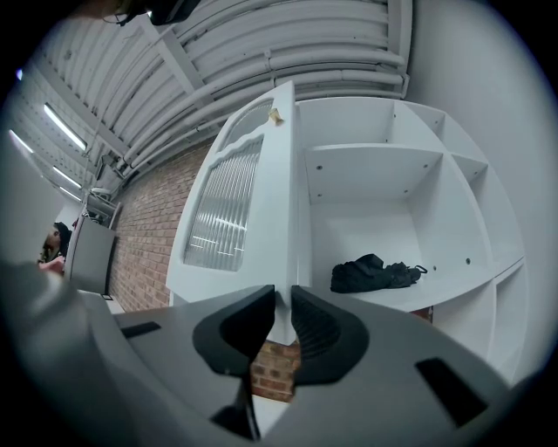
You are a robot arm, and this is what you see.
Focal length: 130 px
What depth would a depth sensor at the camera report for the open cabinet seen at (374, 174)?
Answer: The depth is 0.312 metres.
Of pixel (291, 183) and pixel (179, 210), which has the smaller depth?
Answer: That would be pixel (291, 183).
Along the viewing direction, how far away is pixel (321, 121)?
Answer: Roughly 0.458 metres from the viewpoint.
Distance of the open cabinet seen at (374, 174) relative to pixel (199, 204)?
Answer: Best guess: 0.456 metres.
